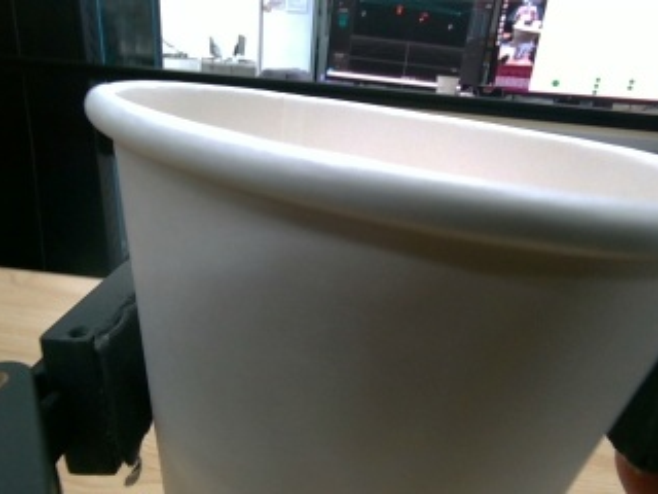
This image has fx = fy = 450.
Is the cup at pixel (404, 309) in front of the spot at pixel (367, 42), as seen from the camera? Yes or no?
yes
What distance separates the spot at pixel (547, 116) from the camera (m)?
I'd say 1.024m.
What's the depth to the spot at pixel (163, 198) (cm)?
5.0cm or so.
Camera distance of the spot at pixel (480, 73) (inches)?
Roughly 68.9in from the viewpoint.
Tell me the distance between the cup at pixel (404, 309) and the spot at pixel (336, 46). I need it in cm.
roughly 181.5cm
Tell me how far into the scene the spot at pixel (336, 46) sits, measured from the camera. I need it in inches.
It's roughly 66.5in from the lens.
